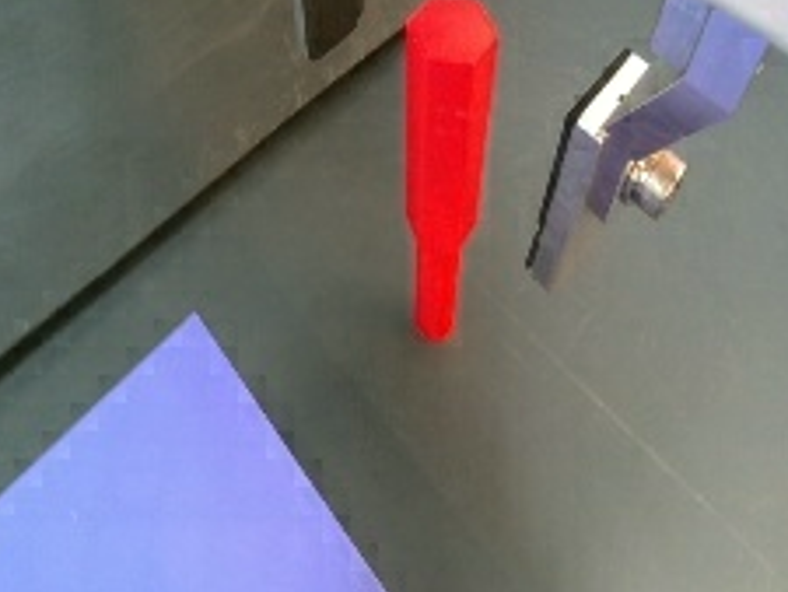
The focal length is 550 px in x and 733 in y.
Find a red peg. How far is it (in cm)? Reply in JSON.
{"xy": [450, 40], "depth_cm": 13.0}
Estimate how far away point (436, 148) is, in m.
0.144
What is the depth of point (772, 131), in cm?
25.6
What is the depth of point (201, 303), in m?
0.216
